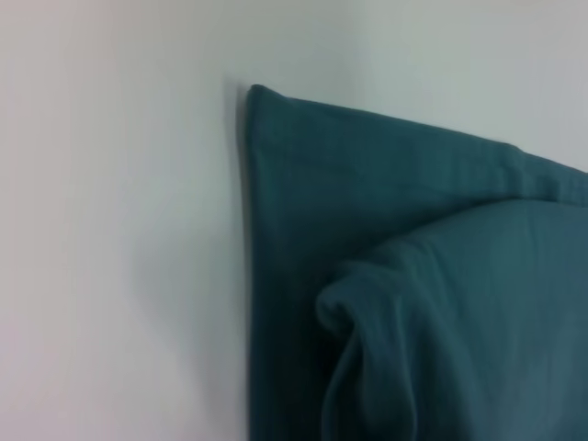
(1) closest to cam between the spot at pixel (240, 84) and the spot at pixel (399, 175)?
A: the spot at pixel (240, 84) B: the spot at pixel (399, 175)
Solution: A
(2) Say whether the spot at pixel (246, 386) is located less than 40 centimeters from the camera that shot this.
A: Yes B: No
Solution: A
(3) Could you figure out which of the spot at pixel (537, 39) and the spot at pixel (66, 49) is farther away?
A: the spot at pixel (66, 49) B: the spot at pixel (537, 39)
Solution: B
